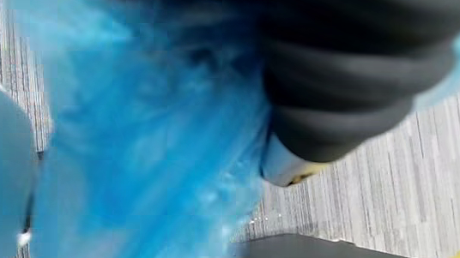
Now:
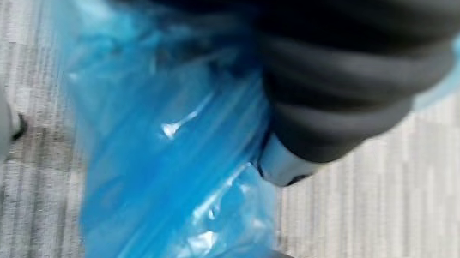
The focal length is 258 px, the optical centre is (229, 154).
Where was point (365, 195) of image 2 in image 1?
[379, 174]
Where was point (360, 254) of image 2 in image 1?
[383, 226]
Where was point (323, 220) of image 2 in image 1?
[346, 202]
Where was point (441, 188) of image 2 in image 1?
[446, 155]
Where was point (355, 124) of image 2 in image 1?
on the gripper
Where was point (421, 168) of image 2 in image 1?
[426, 140]
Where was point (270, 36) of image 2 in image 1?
on the gripper
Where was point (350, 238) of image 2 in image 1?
[372, 214]
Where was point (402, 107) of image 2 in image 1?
on the gripper
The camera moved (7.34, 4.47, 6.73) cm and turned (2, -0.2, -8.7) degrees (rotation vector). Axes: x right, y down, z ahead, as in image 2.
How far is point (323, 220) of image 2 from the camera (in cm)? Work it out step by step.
Match in image 1: (346, 202)
Lens distortion: small
Without the rotation = (346, 202) rotated by (-2, 0.2, 8.7) degrees = (339, 229)
Shift in x = 339 - 323 = 16 px
Pixels from centre = 339 - 229 = 110 px
Depth = (focal length · move right - pixels from centre · move ahead) / shift = (258 · 7.34 - 110 · 6.73) / 16 = (1893.72 - 740.3) / 16 = 1153.42 / 16 = 72.1 cm
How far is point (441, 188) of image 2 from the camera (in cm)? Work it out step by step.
Match in image 1: (446, 155)
Lens distortion: small
Without the rotation = (446, 155) rotated by (-2, 0.2, 8.7) degrees = (445, 197)
Shift in y = 197 - 188 = 9 px, too small to triangulate
Estimated depth ≈ 94.2 cm
